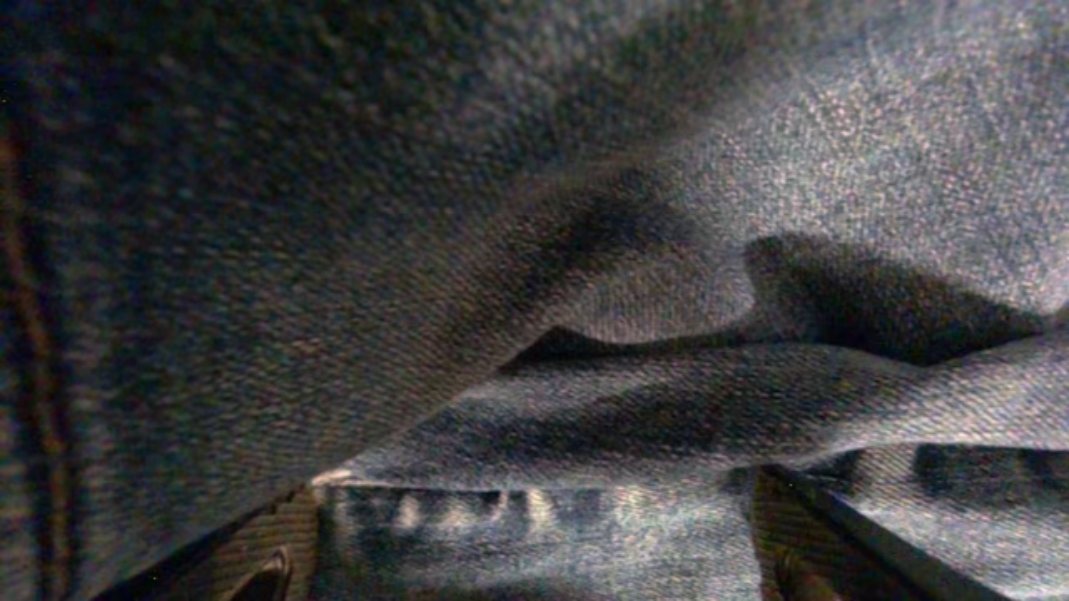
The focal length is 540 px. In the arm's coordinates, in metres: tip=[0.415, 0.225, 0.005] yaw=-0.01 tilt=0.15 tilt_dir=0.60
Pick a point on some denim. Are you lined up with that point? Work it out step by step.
Denim: pixel (558, 252)
Going straight down, the gripper lands at: (528, 493)
Gap right in the image ≈ 0.004 m
Gap up in the image ≈ 0.044 m
Image right, in the arm's axes = (cos(yaw), sin(yaw)) = (cos(-0.01), sin(-0.01)) = (1.000, -0.010)
Image up, in the arm's axes = (-sin(yaw), cos(yaw)) = (0.010, 1.000)
Move = gap right × image right + gap up × image up = 0.004 × (1.000, -0.010) + 0.044 × (0.010, 1.000) = (0.004, 0.044) m
Target = tip + move = (0.415, 0.225) + (0.004, 0.044) = (0.419, 0.269) m
Length of the move = √(0.004² + 0.044²) = 0.044 m
Lined up (within 0.02 m)? 0.044 ≥ 0.02, so no
